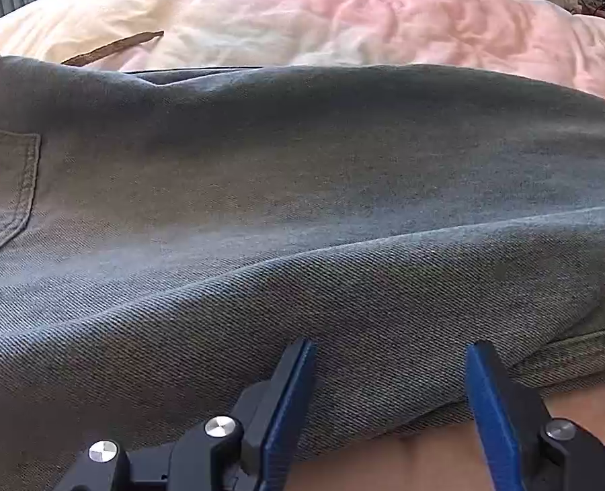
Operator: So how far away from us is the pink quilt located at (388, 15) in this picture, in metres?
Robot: 0.348 metres
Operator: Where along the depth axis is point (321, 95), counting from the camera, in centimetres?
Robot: 21.7 centimetres
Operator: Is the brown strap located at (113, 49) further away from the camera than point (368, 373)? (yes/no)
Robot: Yes
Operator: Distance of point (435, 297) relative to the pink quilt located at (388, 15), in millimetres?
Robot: 320 millimetres
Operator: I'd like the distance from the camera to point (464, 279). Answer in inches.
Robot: 5.6 inches
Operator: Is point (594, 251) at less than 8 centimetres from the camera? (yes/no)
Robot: No
